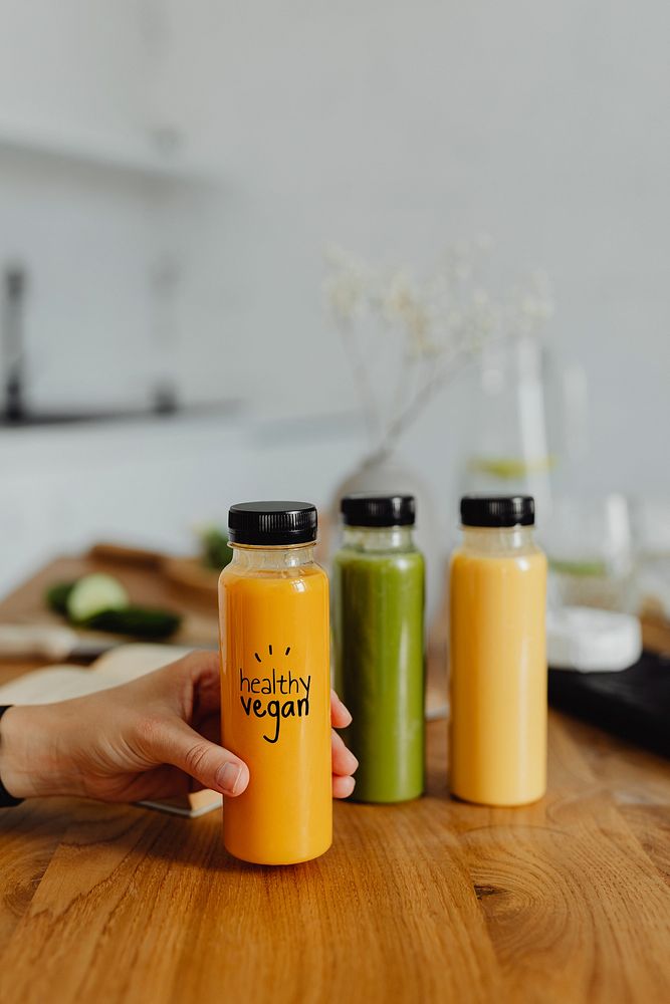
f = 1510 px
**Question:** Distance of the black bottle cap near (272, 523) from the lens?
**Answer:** ~69.3 centimetres

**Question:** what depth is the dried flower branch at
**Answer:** ~111.1 centimetres

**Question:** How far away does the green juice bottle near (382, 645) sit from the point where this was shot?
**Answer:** ~79.6 centimetres

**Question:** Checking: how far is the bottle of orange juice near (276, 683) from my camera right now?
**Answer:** ~70.8 centimetres

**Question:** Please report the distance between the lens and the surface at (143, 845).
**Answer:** ~75.6 centimetres

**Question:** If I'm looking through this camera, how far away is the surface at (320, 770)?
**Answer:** ~72.6 centimetres

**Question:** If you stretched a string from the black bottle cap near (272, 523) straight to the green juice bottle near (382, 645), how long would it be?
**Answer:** ~13.4 centimetres

